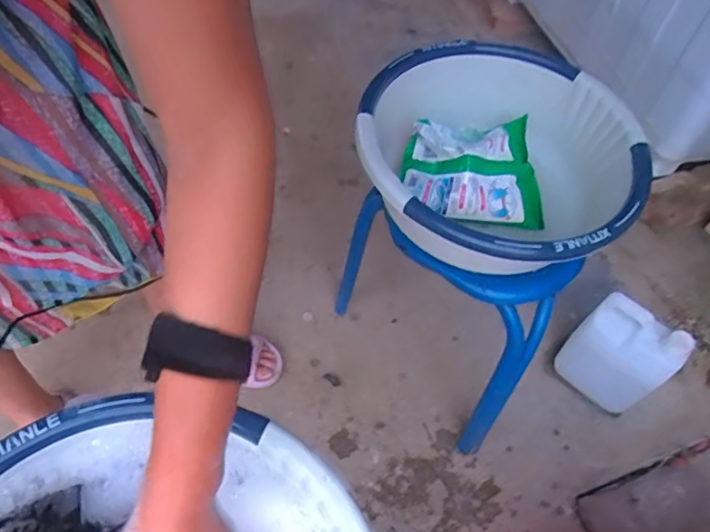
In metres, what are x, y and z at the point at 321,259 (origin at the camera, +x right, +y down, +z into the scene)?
(-0.070, -0.014, 1.189)

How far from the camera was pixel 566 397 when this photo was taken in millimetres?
1065

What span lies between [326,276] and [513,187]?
0.542 metres

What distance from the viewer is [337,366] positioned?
1.078m

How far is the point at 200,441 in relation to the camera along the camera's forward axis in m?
0.326

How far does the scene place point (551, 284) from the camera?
0.689 meters

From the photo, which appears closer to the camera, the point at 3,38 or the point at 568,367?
the point at 3,38

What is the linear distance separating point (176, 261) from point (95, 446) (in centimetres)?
22.2

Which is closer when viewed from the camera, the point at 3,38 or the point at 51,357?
the point at 3,38

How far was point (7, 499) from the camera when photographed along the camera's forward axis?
421 millimetres

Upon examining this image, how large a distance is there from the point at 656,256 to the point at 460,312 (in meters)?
0.480

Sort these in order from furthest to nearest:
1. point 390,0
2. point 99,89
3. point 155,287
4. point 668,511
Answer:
point 390,0 → point 668,511 → point 155,287 → point 99,89

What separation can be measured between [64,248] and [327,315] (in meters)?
0.557

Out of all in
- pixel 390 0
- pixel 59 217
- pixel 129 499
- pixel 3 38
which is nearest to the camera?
pixel 129 499

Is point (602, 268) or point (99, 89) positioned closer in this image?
point (99, 89)

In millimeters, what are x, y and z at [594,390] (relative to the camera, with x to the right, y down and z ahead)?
(433, 225, 1011)

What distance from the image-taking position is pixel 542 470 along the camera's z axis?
3.221ft

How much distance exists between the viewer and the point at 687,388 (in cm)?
105.8

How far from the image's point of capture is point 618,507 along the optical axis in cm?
97.8

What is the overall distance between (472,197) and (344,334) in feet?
1.634

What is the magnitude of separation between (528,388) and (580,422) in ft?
0.358

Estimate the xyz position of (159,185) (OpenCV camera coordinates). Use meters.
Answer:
(-0.244, -0.100, 0.698)

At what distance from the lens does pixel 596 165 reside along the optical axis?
0.735 meters
